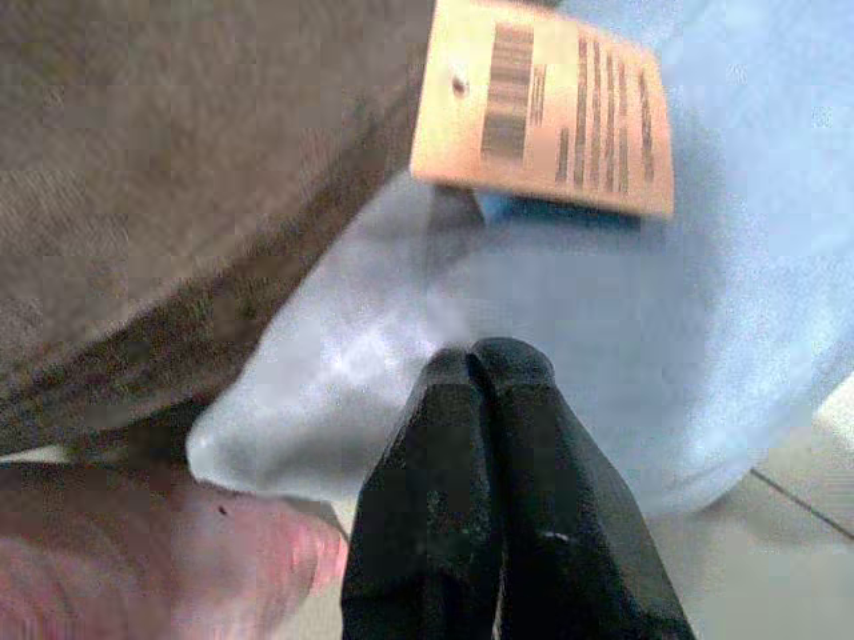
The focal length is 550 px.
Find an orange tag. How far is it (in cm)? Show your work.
Position in the image: (543, 107)
Opposite edges: (424, 84), (667, 124)
Apparent size = √((667 - 424)² + (124 - 84)²) = 246 px
True size ≈ 5.5 cm
Distance from the camera = focal length · true size / apparent size = 550 · 5.5 / 246 = 12.3 cm
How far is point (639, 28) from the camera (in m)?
0.139
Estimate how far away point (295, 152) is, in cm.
12.6
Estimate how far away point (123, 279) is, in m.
0.132
